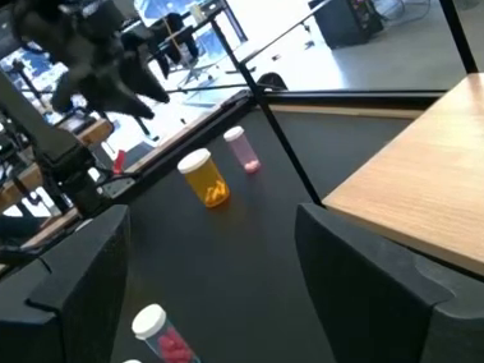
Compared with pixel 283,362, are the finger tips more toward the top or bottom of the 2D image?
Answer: The finger tips are nearer the top of the 2D image than pixel 283,362.
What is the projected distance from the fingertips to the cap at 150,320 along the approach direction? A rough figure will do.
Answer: Roughly 152 millimeters.
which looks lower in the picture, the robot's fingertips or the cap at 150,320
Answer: In the picture, the cap at 150,320 appears lower than the robot's fingertips.
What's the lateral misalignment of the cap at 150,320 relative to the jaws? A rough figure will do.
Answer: My estimate is 35 millimeters to the left.
